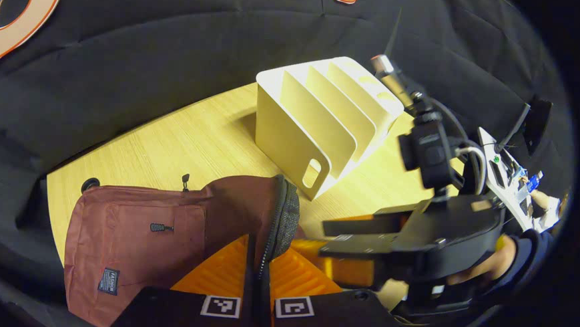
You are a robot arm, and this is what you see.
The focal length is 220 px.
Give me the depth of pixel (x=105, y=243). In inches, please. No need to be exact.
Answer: 8 inches.
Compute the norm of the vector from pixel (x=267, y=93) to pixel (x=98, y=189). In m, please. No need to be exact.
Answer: 0.36 metres.
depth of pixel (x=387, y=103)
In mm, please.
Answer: 507 millimetres.
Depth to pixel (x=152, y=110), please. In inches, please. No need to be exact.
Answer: 18 inches.
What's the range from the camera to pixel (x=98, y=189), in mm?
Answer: 232 millimetres.
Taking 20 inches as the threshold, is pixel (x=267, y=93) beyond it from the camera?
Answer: No.
